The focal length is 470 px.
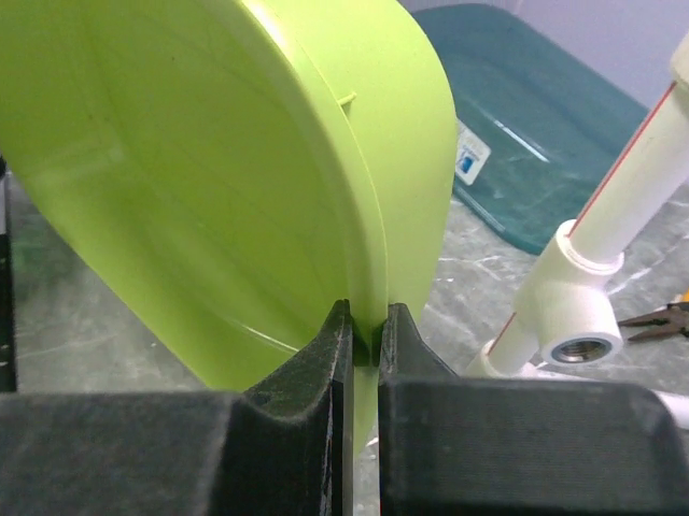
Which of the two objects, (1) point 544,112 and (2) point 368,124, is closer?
(2) point 368,124

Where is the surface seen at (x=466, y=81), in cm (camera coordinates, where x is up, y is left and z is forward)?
(24.2, -16.7, 62.1)

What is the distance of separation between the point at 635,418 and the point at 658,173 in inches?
6.60

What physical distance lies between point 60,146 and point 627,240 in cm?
31.3

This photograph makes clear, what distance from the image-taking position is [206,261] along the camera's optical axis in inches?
11.21

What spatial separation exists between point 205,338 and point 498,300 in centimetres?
25.1

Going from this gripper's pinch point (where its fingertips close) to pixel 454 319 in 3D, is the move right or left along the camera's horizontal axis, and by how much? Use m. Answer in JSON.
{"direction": "right", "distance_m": 0.082}

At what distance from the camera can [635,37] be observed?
1.865ft

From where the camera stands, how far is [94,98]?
0.926ft

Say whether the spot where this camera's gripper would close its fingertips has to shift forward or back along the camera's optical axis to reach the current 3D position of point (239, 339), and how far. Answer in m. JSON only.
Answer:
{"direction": "forward", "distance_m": 0.122}

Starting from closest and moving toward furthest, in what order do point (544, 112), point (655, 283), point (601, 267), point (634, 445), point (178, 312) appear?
point (634, 445), point (601, 267), point (178, 312), point (655, 283), point (544, 112)

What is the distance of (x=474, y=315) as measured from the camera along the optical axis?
39.1 cm

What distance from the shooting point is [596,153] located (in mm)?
558

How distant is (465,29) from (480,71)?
0.065 metres

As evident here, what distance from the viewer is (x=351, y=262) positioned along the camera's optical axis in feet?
0.380

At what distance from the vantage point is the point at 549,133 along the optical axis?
1.874ft

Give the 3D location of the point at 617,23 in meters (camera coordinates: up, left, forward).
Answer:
(0.318, -0.368, 0.589)

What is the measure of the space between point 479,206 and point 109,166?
12.87 inches

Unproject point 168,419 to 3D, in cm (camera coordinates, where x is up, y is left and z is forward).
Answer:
(-1.2, 1.3, 3.5)

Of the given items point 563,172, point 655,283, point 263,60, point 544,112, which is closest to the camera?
point 263,60

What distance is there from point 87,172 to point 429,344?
264mm

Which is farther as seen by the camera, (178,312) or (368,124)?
(178,312)

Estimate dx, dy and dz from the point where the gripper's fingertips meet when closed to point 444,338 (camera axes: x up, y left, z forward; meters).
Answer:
(-0.047, -0.071, 0.225)

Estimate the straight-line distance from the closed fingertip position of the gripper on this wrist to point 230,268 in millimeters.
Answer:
149

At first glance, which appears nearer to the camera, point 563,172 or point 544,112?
point 563,172

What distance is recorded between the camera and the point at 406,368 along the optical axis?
0.294 feet

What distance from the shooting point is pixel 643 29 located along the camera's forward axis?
55.8 centimetres
